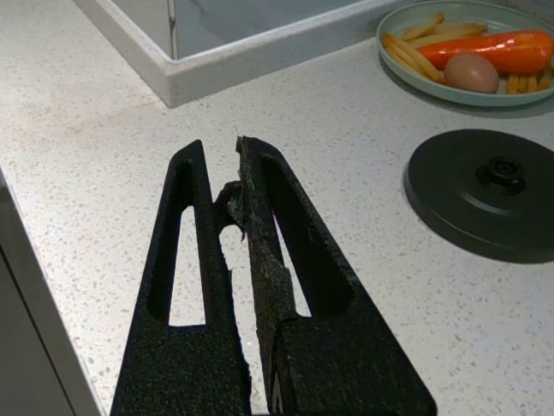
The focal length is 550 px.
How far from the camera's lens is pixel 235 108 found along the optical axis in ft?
1.80

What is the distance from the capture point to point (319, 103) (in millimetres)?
557

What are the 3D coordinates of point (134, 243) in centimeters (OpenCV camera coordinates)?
(-11.3, 2.8, 42.4)

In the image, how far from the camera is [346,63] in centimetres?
61.3

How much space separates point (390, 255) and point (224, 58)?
258 mm

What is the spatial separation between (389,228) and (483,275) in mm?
72

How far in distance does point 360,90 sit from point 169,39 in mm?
200

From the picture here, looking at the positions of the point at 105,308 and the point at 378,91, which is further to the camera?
the point at 378,91

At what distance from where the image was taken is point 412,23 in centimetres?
65.5

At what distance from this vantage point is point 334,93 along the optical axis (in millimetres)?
572

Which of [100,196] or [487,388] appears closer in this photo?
[487,388]

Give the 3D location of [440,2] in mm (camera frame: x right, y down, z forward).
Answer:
(188, -241, 666)

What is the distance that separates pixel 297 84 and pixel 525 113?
0.22 meters

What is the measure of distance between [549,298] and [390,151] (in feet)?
0.56

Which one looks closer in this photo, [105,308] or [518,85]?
[105,308]

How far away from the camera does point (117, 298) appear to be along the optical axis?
387 millimetres

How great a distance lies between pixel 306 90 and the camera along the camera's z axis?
0.57 metres

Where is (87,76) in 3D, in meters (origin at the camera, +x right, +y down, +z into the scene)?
(-0.209, -0.144, 0.578)

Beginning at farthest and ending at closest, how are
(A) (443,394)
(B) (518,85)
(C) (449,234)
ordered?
1. (B) (518,85)
2. (C) (449,234)
3. (A) (443,394)

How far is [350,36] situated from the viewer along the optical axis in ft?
2.08

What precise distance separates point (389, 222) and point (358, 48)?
26.3 centimetres

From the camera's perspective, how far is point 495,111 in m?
0.56

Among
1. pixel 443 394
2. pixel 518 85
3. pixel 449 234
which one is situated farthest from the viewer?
pixel 518 85
